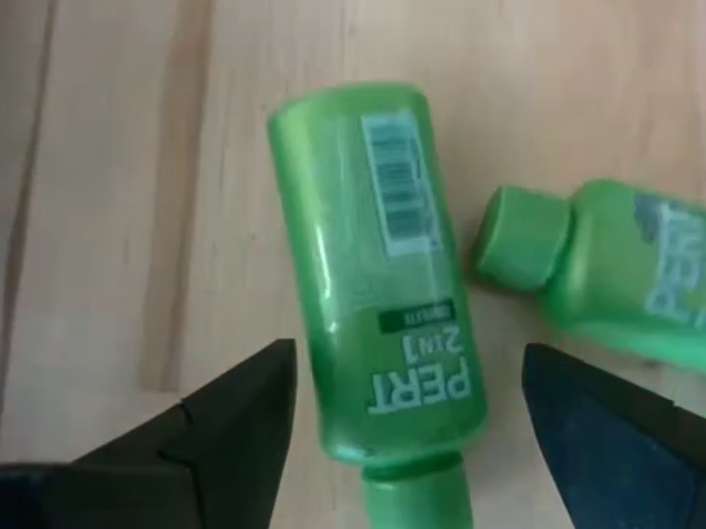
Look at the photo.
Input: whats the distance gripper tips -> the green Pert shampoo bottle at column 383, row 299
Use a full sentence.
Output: From the fingertips, the distance to the green Pert shampoo bottle at column 383, row 299 comes to 1.9cm.
